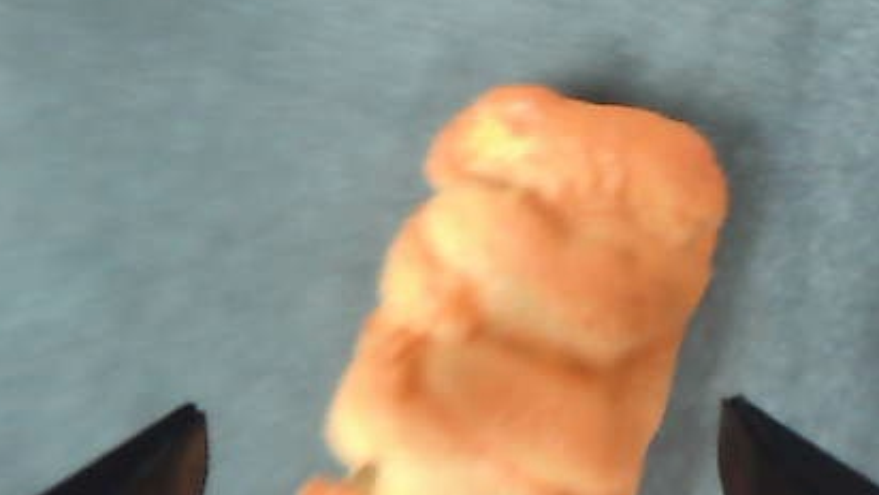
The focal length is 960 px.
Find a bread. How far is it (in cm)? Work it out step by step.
Location: (508, 400)
Opposite edges: (355, 351), (647, 454)
Size in pixels = sqrt((647 - 355)**2 + (454 - 351)**2) = 310 px
Real size ~ 5.5 cm
Distance from the camera = focal length * real size / size in pixels = 960 * 5.5 / 310 = 17.0 cm
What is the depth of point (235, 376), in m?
0.211
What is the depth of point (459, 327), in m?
0.167
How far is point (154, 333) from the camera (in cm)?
21.7
